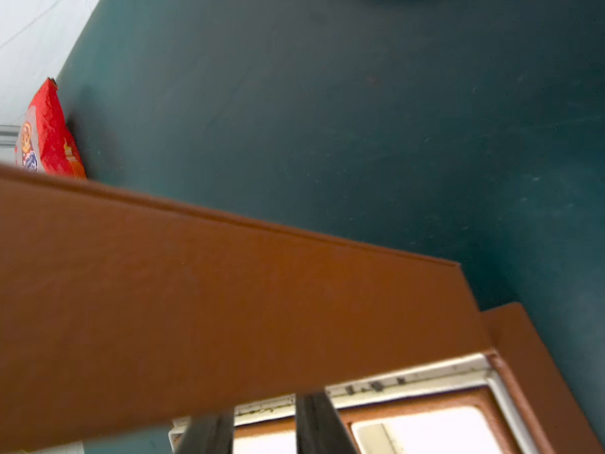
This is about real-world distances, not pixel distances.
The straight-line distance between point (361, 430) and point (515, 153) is 13.1 cm.
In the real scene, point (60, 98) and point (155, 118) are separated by 29.1 cm, point to point.
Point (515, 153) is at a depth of 16.5 cm.
